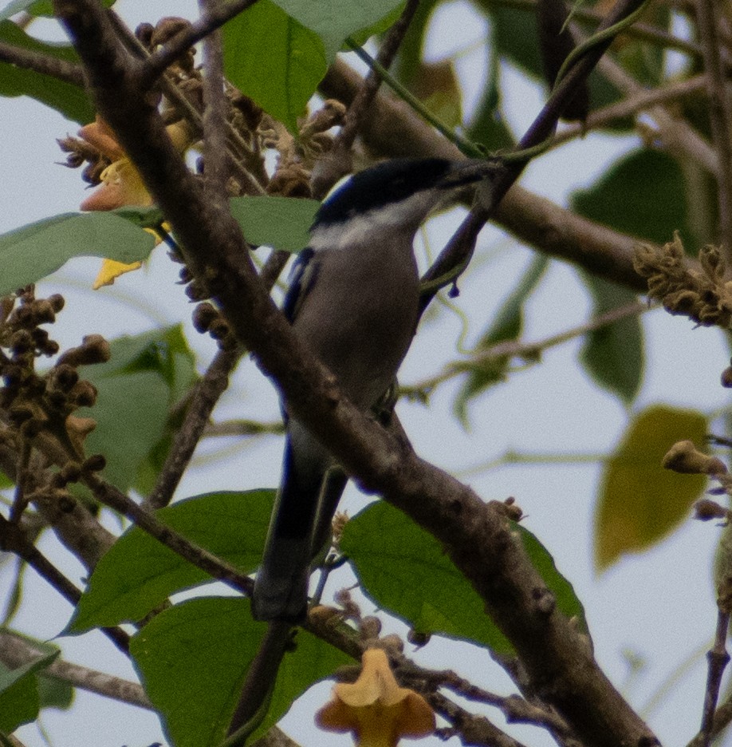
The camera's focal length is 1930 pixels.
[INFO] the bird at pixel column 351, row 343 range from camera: 550 mm
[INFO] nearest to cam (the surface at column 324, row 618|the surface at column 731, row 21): the surface at column 324, row 618
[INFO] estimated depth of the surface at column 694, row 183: 765 mm
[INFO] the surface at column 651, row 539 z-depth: 756 mm
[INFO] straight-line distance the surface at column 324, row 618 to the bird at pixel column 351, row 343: 125 mm
